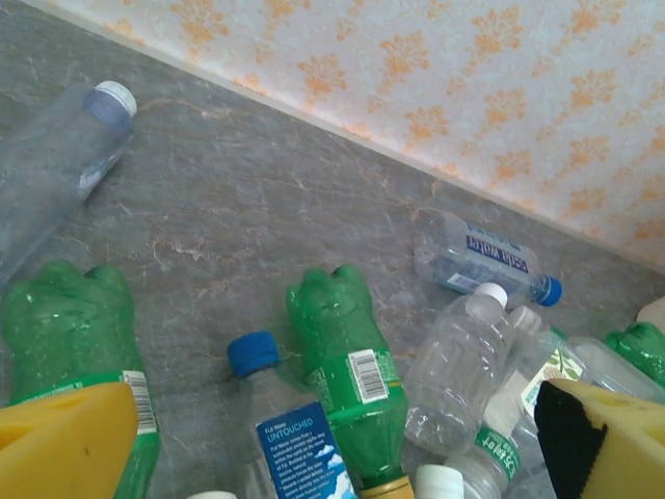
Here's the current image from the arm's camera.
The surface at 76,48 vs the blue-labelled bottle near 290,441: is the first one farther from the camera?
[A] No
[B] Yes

[B] Yes

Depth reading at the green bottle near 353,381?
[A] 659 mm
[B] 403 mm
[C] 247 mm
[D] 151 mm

[C] 247 mm

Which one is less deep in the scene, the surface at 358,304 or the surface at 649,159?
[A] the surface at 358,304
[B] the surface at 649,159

[A] the surface at 358,304

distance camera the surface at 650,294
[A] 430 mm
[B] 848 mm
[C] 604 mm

[C] 604 mm

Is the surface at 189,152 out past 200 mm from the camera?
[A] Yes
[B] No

[A] Yes

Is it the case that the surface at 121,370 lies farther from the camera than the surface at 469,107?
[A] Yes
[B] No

[B] No

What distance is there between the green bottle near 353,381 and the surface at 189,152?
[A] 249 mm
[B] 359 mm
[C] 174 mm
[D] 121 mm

[A] 249 mm

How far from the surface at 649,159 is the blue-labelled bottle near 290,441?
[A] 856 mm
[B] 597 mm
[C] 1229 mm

[B] 597 mm

